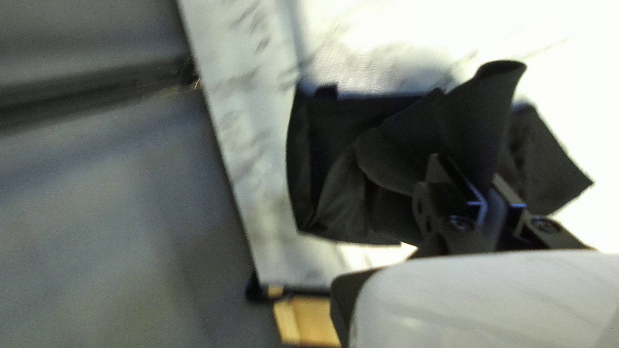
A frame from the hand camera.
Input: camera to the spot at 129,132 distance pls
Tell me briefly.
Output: Maybe 54.7 centimetres.
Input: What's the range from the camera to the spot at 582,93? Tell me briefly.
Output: Estimated at 46.4 centimetres.
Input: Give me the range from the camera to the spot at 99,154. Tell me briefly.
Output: Roughly 50.4 centimetres from the viewpoint.
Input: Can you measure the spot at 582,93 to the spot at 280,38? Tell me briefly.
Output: About 43.8 centimetres apart.
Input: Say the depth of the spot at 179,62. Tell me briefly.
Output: 63.3 centimetres or so.
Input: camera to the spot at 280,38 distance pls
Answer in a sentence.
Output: The spot at 280,38 sits about 57.7 centimetres away.
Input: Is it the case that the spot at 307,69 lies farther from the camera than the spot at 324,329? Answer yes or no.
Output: No
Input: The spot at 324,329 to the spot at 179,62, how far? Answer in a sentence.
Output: It's about 62.5 centimetres.
